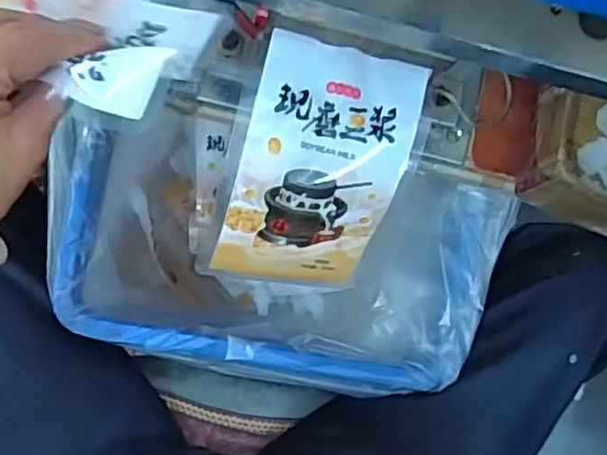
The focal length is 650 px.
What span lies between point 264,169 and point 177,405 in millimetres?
335

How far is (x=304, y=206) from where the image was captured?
38.5 centimetres

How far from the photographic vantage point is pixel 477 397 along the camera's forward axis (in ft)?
1.905

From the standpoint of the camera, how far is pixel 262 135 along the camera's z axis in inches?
14.64

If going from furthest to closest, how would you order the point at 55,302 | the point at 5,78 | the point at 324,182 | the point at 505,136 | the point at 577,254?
the point at 577,254 → the point at 55,302 → the point at 505,136 → the point at 324,182 → the point at 5,78

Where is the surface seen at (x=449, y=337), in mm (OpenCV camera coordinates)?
(124, 94, 556)

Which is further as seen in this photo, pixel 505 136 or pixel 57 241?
pixel 57 241

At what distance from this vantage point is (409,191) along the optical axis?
605mm

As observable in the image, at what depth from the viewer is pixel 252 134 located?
0.372 meters

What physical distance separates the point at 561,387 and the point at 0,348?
0.493 m

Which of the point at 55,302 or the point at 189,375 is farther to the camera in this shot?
the point at 189,375

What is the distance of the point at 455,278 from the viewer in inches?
22.48

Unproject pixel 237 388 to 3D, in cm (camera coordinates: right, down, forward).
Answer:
(-6.4, 15.7, 62.6)

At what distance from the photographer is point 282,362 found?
544 millimetres

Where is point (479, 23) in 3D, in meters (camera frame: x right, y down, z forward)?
(0.076, -0.089, 0.291)

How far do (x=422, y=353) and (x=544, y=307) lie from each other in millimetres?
120

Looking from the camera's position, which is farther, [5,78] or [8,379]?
[8,379]

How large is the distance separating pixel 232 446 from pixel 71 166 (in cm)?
30.1

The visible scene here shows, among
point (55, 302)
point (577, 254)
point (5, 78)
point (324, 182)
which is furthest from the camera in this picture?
point (577, 254)

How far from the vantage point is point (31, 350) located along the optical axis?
1.788 ft

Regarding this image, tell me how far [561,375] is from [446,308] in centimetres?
12.8

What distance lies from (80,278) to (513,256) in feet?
1.365

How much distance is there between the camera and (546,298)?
587mm
